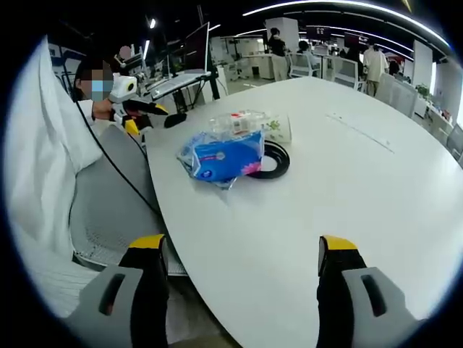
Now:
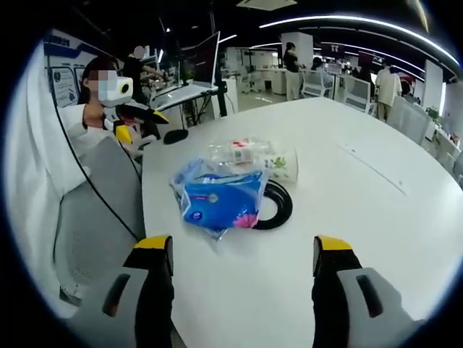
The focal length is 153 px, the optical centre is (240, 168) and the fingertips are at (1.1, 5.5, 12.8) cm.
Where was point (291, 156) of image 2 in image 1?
[284, 121]
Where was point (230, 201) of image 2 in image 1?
[235, 155]
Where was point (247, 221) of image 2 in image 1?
[253, 167]
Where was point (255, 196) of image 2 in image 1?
[257, 146]
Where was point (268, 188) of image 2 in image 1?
[266, 148]
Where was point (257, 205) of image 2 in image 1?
[260, 153]
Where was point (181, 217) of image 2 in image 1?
[191, 180]
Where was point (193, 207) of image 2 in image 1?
[203, 167]
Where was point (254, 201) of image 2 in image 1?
[256, 151]
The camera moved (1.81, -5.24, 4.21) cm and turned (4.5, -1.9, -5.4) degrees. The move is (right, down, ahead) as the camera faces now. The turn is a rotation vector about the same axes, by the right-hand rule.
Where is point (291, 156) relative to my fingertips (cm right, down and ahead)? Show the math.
In image 1: (284, 121)
Lens distortion: too large to triangulate
Depth: about 28.6 cm
Right of the camera: about 10.1 cm
Down from the camera: about -2.3 cm
Offset = (right, down, depth) - fingertips = (10.1, -2.3, 28.6) - (1.1, 5.5, 12.8) = (9.0, -7.8, 15.8) cm
If I closed now, would that point be between the fingertips? no
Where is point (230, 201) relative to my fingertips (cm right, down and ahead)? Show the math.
In image 1: (235, 155)
Lens distortion: small
Corrected for the turn = (235, 155) rotated by (-4.5, 1.9, 5.4) degrees = (241, 167)
Disparity in y = 167 - 201 = -34 px
Pixels from centre = 167 - 168 = -1 px
Depth = (focal length * move down - pixels from centre * move ahead) / disparity = (153 * (-5.24) - (-1) * 4.21) / (-34) = (-801.72 - (-4.21)) / (-34) = -797.51 / (-34) = 23.5 cm
Right of the camera = (x - centre x) * depth / focal length = (230 - 240) * 23.5 / 153 = -1.5 cm
Down from the camera = (y - centre y) * depth / focal length = (201 - 168) * 23.5 / 153 = 5.1 cm
Offset = (right, down, depth) - fingertips = (-1.5, 5.1, 23.5) - (1.1, 5.5, 12.8) = (-2.6, -0.4, 10.7) cm
If I closed now, would that point be between the fingertips? no
